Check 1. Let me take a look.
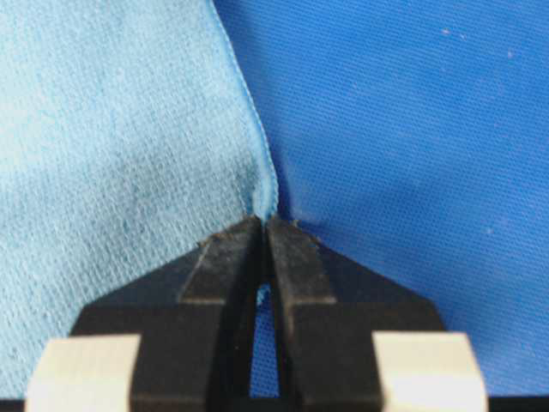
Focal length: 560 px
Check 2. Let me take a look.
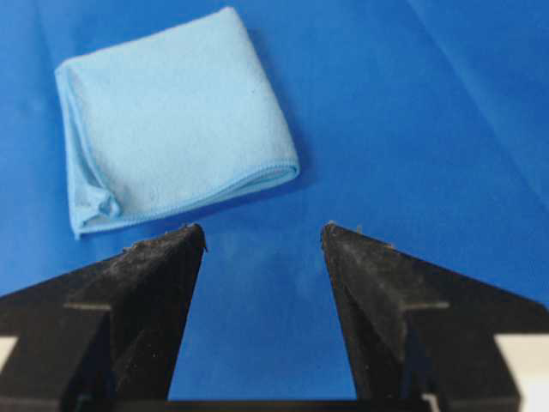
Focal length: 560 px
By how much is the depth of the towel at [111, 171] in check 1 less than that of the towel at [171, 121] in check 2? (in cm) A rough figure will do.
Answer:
20 centimetres.
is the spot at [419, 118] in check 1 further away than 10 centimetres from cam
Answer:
Yes.
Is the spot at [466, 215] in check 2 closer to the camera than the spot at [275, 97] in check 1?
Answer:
No.
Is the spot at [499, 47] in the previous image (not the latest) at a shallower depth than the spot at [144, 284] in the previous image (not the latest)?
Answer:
No.
